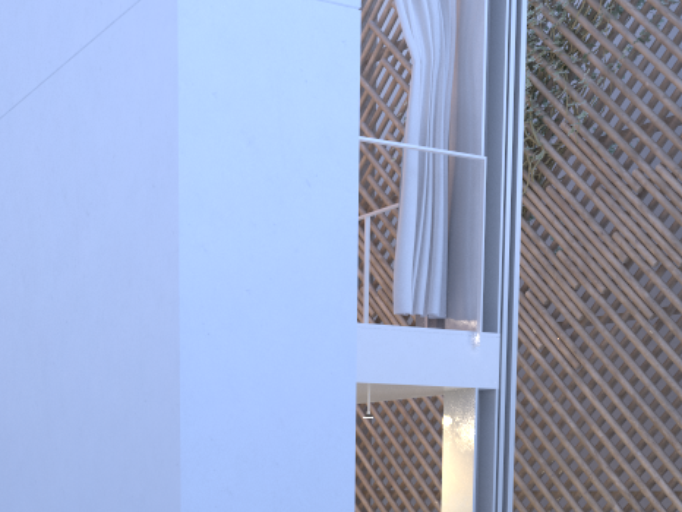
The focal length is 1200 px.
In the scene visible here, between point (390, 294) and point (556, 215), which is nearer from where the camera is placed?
point (556, 215)

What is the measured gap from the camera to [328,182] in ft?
3.98

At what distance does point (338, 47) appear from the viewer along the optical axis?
48.8 inches

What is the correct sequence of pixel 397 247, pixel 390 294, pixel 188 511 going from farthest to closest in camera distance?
1. pixel 390 294
2. pixel 397 247
3. pixel 188 511

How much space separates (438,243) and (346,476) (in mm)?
2681

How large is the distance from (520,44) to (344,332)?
2.91 m

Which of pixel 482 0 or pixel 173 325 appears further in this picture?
pixel 482 0

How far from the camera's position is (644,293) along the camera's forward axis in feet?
18.1

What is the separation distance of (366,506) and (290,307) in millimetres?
5648

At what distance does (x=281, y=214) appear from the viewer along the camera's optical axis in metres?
1.18

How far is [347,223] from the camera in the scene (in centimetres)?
122

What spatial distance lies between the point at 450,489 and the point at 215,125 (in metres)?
2.77

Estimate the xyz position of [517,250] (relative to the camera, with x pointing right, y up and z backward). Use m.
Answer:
(0.53, 0.00, -3.88)

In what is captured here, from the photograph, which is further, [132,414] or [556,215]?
[556,215]

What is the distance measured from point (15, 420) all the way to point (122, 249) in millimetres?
360

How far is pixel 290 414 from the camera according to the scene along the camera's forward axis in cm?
115

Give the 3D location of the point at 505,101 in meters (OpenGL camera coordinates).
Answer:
(0.47, 0.42, -3.92)

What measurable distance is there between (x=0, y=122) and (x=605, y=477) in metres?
6.22

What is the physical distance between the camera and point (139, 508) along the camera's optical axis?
3.75 feet

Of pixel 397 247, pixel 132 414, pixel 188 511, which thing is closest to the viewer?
pixel 188 511

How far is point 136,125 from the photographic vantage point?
1.21 metres

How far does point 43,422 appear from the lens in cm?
138

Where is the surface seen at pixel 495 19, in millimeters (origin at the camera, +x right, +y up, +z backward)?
(440, 647, -4002)
